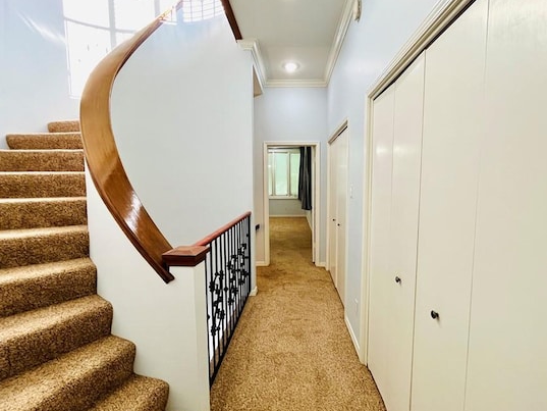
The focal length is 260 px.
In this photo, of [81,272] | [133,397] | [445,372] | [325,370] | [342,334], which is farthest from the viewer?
[342,334]

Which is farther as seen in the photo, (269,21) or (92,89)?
(269,21)

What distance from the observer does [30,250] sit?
1.58 m

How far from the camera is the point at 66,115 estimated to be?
10.9ft

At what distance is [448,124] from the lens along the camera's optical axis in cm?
87

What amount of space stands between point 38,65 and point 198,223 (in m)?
2.42

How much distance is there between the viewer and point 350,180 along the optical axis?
2291 mm

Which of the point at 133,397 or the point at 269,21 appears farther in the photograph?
the point at 269,21

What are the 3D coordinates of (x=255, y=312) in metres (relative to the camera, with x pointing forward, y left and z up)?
(2.74, 0.18, -1.13)

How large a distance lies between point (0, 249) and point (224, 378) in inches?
59.6

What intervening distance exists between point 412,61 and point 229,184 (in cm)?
240

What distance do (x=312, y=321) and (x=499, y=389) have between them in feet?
6.52

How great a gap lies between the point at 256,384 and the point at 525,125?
196 cm

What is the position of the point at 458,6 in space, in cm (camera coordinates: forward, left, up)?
(79, -60, 64)

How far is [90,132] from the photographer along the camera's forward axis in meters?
1.49

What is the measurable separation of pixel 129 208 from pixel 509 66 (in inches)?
62.5

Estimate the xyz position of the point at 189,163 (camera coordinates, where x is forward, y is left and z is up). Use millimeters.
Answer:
(3245, 994, 506)

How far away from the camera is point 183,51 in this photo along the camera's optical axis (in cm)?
313

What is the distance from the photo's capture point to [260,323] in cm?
252

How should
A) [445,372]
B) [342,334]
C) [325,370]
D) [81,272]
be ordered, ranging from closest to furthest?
[445,372] < [81,272] < [325,370] < [342,334]

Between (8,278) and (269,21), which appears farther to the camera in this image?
(269,21)

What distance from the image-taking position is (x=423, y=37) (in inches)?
38.6

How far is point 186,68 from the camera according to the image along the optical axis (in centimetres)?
316
